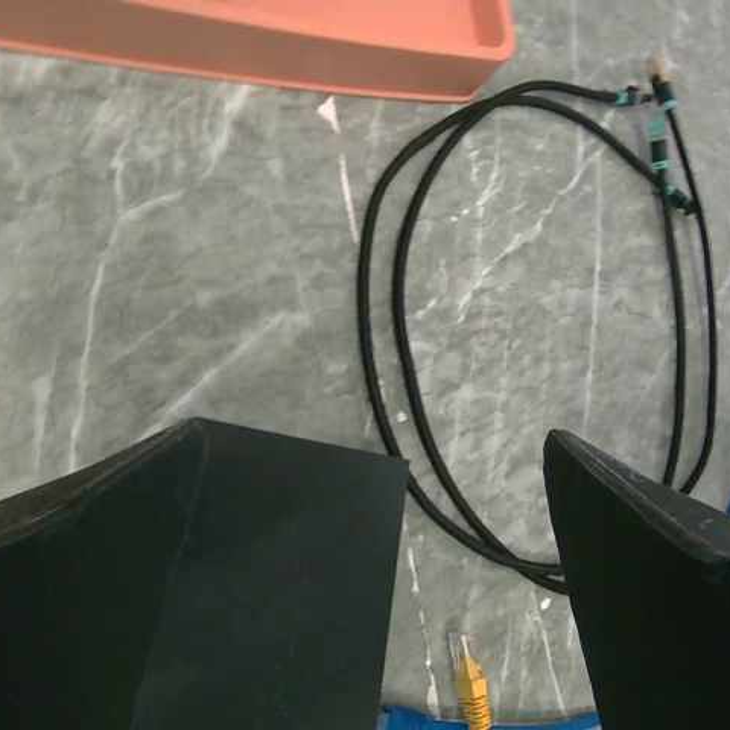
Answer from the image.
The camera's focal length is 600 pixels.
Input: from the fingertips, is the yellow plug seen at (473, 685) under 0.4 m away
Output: yes
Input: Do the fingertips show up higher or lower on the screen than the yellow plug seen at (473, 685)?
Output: higher
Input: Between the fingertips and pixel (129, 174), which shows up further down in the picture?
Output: the fingertips
